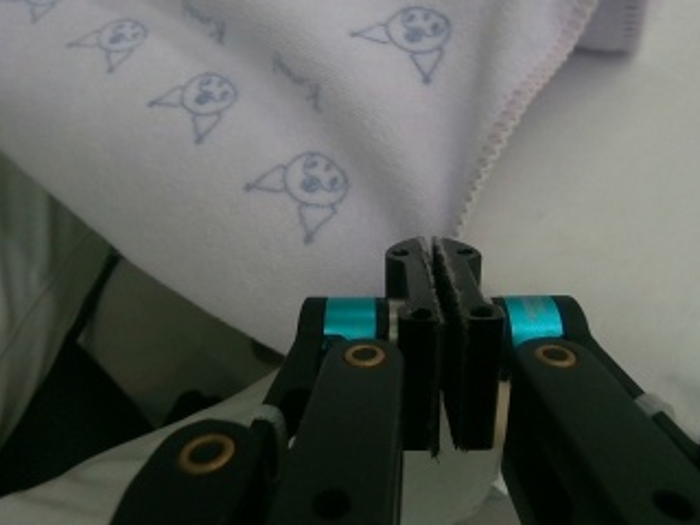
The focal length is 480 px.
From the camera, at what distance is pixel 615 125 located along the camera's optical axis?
0.443ft

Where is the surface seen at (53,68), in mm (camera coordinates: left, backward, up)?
(104, -173, 68)

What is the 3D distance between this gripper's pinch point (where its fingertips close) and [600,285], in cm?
4.6

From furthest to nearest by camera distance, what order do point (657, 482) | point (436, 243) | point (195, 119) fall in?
point (195, 119)
point (436, 243)
point (657, 482)

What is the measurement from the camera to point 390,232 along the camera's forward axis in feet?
0.39

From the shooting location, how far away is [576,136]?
136 millimetres

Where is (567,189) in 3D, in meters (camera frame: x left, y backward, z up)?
(-0.060, -0.128, 0.020)

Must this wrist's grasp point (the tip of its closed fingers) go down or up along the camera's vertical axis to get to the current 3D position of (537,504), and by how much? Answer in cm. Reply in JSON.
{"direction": "down", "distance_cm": 2.6}

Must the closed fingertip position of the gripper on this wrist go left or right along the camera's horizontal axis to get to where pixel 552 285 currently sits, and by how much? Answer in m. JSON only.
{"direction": "right", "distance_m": 0.035}

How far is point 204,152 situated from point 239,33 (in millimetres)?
53

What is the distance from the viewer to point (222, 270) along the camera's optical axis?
4.88 inches

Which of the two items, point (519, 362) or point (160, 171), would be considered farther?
point (160, 171)

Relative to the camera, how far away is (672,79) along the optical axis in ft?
0.46

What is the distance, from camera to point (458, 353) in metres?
0.08

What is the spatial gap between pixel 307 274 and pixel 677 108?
4.70 inches

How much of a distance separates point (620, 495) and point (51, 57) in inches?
8.25

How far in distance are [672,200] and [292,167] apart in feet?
0.34

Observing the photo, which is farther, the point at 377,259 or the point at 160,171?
the point at 160,171

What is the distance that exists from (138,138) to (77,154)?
0.077 feet

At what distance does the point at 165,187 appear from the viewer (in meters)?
0.14

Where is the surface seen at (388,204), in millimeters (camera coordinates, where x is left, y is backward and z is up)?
(-10, -119, 15)

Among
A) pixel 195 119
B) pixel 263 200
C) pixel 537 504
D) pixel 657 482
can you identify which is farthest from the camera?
pixel 195 119

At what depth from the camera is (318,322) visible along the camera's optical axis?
83 millimetres

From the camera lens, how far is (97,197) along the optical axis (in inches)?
5.82

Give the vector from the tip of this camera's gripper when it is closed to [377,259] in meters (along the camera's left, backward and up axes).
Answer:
(0.009, -0.004, 0.009)

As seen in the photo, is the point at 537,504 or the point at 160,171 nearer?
the point at 537,504
